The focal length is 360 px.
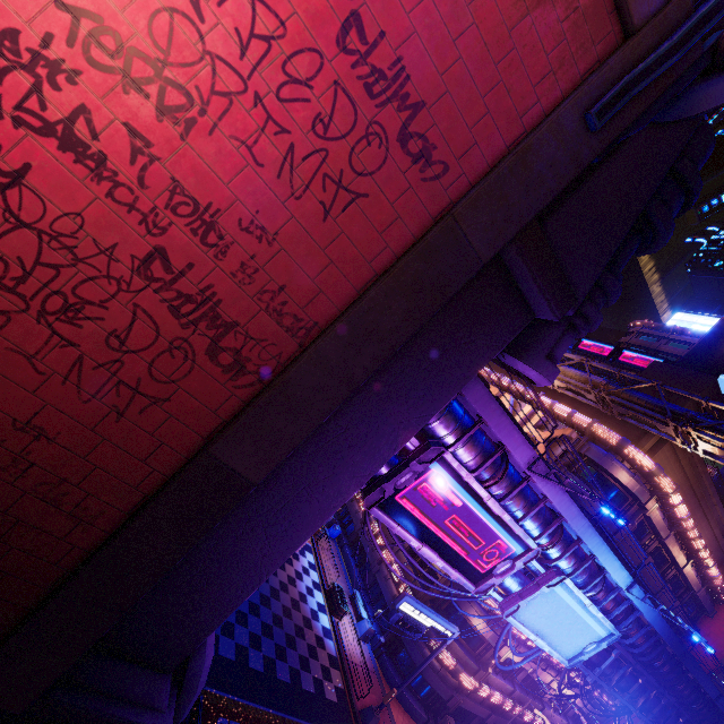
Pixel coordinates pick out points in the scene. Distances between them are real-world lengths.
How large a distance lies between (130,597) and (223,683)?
41.8ft

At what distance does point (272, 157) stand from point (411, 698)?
104ft

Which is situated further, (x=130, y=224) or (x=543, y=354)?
(x=543, y=354)

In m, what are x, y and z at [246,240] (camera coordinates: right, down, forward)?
(-1.94, -2.03, 6.05)

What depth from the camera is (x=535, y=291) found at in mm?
8953

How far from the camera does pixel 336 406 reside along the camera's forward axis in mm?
7102

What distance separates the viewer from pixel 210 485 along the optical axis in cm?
678

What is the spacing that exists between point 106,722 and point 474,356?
39.2ft

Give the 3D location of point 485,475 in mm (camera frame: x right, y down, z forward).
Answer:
(4317, 3963, 12617)

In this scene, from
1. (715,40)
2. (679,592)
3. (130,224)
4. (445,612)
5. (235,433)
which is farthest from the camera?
(679,592)

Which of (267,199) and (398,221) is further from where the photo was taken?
(398,221)

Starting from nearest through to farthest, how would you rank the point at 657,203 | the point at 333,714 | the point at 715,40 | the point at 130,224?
the point at 130,224 → the point at 715,40 → the point at 657,203 → the point at 333,714

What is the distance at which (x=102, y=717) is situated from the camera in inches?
318

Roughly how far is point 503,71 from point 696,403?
98.5 ft

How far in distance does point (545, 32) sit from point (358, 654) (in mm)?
31412

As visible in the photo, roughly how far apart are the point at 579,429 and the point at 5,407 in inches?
1233

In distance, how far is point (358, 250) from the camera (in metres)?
6.66

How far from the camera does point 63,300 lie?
552 cm

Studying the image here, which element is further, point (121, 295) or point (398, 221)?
point (398, 221)

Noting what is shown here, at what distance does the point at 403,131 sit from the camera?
631cm

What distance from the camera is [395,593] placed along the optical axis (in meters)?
28.1

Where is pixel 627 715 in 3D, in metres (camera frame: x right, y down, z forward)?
(18.19, 24.25, 24.83)

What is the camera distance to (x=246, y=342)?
6.53 meters
